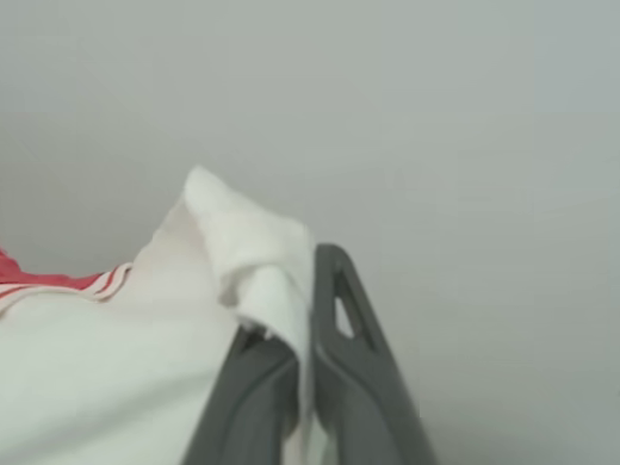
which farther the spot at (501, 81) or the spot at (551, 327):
the spot at (551, 327)
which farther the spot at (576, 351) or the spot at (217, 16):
the spot at (576, 351)
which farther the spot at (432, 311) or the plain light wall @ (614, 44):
the spot at (432, 311)
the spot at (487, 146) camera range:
0.45 metres
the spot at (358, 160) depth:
0.46 metres
